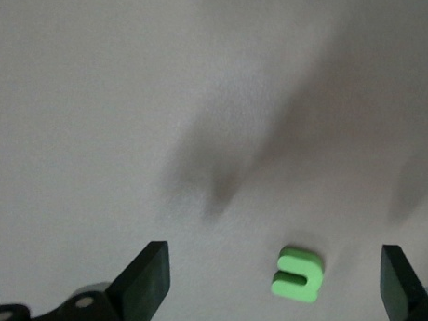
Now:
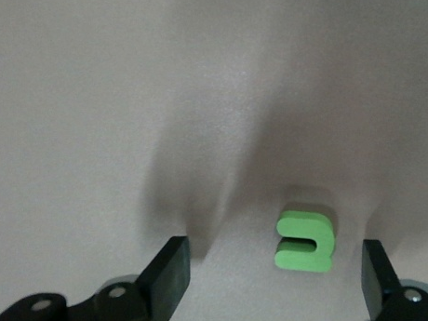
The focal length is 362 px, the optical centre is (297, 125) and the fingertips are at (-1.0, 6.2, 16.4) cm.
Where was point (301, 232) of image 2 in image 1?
[296, 268]
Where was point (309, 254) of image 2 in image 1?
[300, 287]
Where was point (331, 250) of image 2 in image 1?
[319, 286]
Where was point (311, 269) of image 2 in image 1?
[300, 299]
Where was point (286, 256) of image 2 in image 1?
[281, 286]
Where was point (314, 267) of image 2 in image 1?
[303, 298]
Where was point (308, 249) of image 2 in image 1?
[300, 283]
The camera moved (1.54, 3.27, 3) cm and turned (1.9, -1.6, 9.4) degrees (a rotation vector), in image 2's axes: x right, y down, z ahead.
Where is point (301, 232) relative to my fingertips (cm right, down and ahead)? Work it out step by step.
Same point in image 1: (296, 268)
Lens distortion: small
With the camera's turn undone = (296, 268) rotated by (-1.9, 1.6, -9.4) degrees = (331, 280)
Shift in y = 280 − 232 = 48 px
Pixels from centre = 280 − 125 = 155 px
Depth = (focal length × move down − pixels from centre × move ahead) / shift = (362 × 3.27 − 155 × 3) / 48 = (1183.74 − 465) / 48 = 718.74 / 48 = 15.0 cm
Right of the camera = (x − centre x) × depth / focal length = (301 − 297) × 15.0 / 362 = 0.2 cm
Down from the camera = (y − centre y) × depth / focal length = (232 − 125) × 15.0 / 362 = 4.4 cm
Offset = (right, down, depth) − fingertips = (0.2, 4.4, 15.0) − (-1.0, 6.2, 16.4) = (1.2, -1.8, -1.4) cm
Between the fingers? no
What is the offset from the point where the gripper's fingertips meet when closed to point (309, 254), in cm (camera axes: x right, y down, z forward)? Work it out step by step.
Same point in image 1: (300, 287)
Lens distortion: small
With the camera's turn undone = (300, 287) rotated by (-1.9, 1.6, -9.4) degrees = (338, 298)
Shift in y = 298 − 254 = 44 px
Pixels from centre = 298 − 125 = 173 px
Depth = (focal length × move down − pixels from centre × move ahead) / shift = (362 × 3.27 − 173 × 3) / 44 = (1183.74 − 519) / 44 = 664.74 / 44 = 15.1 cm
Right of the camera = (x − centre x) × depth / focal length = (309 − 297) × 15.1 / 362 = 0.5 cm
Down from the camera = (y − centre y) × depth / focal length = (254 − 125) × 15.1 / 362 = 5.4 cm
Offset = (right, down, depth) − fingertips = (0.5, 5.4, 15.1) − (-1.0, 6.2, 16.4) = (1.5, -0.8, -1.3) cm
Between the fingers? yes
